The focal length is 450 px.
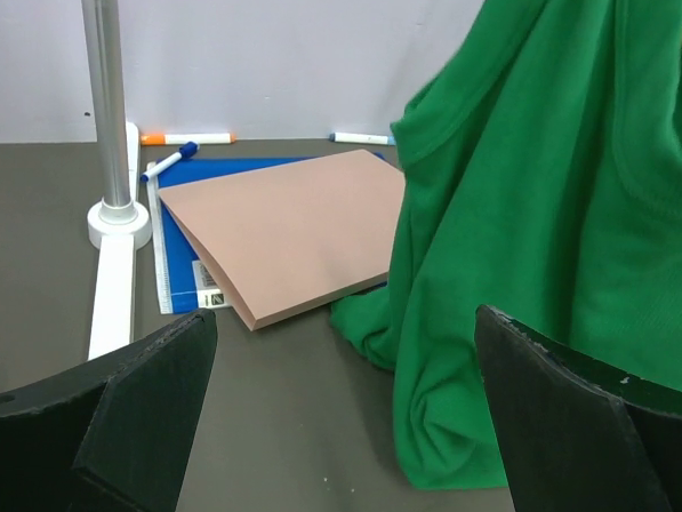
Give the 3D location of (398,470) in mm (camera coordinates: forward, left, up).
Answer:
(338, -44, -164)

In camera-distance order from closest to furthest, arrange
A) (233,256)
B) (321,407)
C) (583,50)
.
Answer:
(583,50), (321,407), (233,256)

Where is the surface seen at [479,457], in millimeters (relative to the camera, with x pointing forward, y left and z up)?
(304, -95, -139)

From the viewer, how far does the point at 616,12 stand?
0.172 meters

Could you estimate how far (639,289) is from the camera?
19.9cm

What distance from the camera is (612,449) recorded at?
72 millimetres

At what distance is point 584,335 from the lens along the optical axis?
22.0 cm

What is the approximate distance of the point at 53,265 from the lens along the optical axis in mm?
414

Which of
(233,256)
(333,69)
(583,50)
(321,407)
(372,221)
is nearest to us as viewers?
(583,50)

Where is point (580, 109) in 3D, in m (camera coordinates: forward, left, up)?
(0.188, -0.102, 0.062)

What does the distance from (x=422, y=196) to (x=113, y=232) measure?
0.321m

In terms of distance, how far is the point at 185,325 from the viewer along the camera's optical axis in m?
0.125

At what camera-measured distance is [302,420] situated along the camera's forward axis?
353mm

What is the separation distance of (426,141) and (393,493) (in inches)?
10.00

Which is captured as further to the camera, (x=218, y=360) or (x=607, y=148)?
(x=218, y=360)

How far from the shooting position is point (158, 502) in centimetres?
10.5

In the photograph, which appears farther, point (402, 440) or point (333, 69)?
point (333, 69)

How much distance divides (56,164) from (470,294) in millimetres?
512

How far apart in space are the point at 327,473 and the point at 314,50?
508 mm

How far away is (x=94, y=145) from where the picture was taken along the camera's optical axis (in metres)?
0.564

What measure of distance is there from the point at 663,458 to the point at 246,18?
590mm

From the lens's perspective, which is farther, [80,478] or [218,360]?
[218,360]

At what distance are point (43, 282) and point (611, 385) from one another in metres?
0.449
